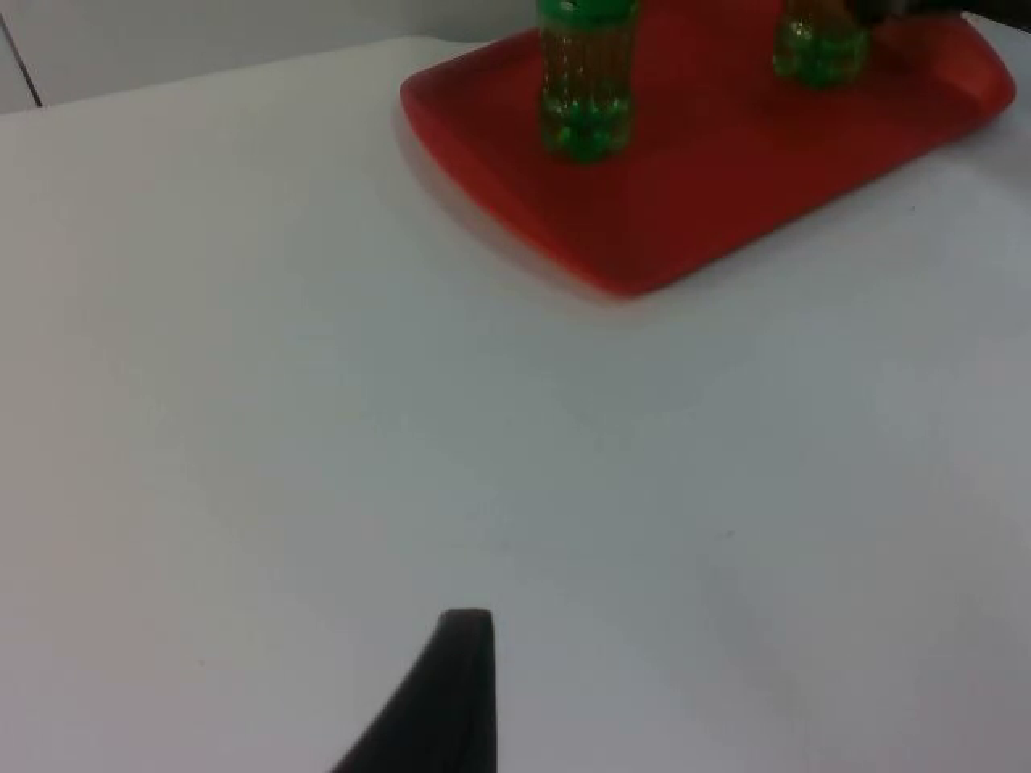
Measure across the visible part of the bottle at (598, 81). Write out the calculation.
Physical size ≈ 5.2 cm
Edges: (543, 81), (629, 81)
Size in pixels = 629 - 543 = 86 px
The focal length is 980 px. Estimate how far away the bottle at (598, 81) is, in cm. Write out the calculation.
Depth = focal length * physical size / size in pixels = 980 * 5.2 / 86 = 59.3 cm
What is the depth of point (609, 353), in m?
0.537
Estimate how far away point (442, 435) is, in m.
0.501
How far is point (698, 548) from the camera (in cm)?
45.8
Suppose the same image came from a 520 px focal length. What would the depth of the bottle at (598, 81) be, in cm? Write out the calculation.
Depth = focal length * physical size / size in pixels = 520 * 5.2 / 86 = 31.4 cm
